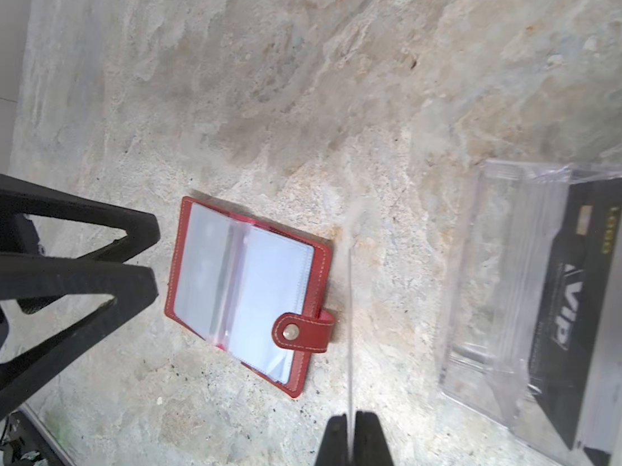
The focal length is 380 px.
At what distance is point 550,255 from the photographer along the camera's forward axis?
181mm

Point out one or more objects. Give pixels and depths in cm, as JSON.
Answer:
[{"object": "red card holder", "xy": [242, 291], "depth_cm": 29.6}, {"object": "table", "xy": [475, 35], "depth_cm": 20.6}]

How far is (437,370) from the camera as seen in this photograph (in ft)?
0.71

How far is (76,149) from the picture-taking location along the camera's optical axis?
0.48 metres

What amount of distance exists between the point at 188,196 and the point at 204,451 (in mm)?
205

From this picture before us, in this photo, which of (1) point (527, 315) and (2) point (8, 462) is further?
(2) point (8, 462)

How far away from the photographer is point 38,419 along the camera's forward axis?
0.52m

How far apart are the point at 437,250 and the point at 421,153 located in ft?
0.19

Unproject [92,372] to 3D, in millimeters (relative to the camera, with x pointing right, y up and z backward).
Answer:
(-234, -142, -446)

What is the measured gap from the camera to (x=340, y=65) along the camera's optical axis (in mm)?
262

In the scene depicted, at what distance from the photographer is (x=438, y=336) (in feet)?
0.71

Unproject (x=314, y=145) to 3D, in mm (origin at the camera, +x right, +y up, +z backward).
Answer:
(4, 59, -274)

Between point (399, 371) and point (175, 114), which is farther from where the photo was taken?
point (175, 114)

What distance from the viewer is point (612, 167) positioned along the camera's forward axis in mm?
166

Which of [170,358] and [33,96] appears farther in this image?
[33,96]

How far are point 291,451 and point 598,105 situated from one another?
0.28 metres

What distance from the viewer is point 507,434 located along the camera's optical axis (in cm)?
19.4

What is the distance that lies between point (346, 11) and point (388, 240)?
0.15m
